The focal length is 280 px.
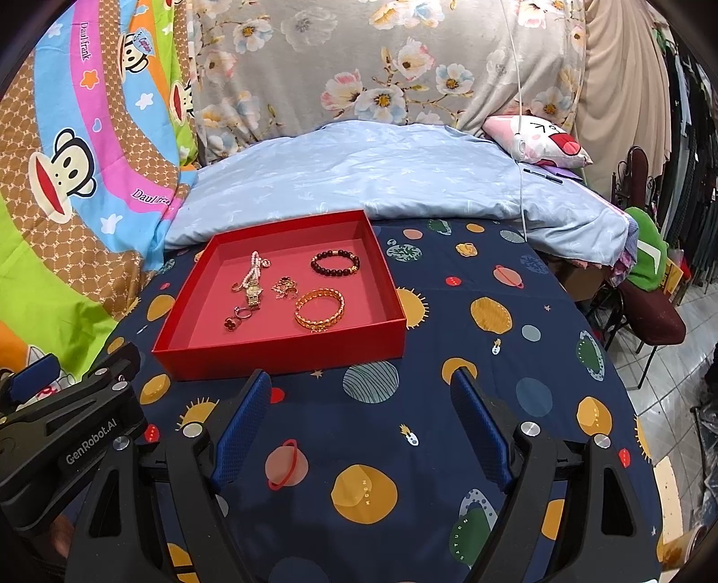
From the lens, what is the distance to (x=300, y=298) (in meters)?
0.329

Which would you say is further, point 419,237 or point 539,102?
point 539,102

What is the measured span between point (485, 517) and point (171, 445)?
0.197 meters

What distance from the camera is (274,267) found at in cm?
38.4

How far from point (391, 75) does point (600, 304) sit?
1.412m

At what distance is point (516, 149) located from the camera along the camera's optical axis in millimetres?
780

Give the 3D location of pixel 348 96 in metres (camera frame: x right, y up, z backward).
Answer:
(-0.052, 0.844, -0.917)

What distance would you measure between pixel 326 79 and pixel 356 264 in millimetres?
980

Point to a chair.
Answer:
(646, 323)

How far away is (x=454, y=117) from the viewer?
3.197 feet

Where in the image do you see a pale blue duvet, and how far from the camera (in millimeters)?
(382, 175), 590 millimeters

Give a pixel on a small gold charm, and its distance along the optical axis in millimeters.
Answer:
[284,287], 346 millimeters

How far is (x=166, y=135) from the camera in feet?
1.881

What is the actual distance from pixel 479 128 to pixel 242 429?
131.9cm

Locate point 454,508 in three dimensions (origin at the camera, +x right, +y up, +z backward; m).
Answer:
(0.066, -0.145, -0.148)

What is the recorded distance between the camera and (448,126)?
100.5 cm

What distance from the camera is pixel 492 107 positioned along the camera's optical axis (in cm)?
87.6

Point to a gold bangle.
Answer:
(320, 310)

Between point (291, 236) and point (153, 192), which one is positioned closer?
point (291, 236)

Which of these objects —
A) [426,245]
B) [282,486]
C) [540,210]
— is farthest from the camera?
[540,210]

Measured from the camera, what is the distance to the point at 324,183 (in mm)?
559

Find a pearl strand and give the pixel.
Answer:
(256, 264)

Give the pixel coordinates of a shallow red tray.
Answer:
(278, 354)
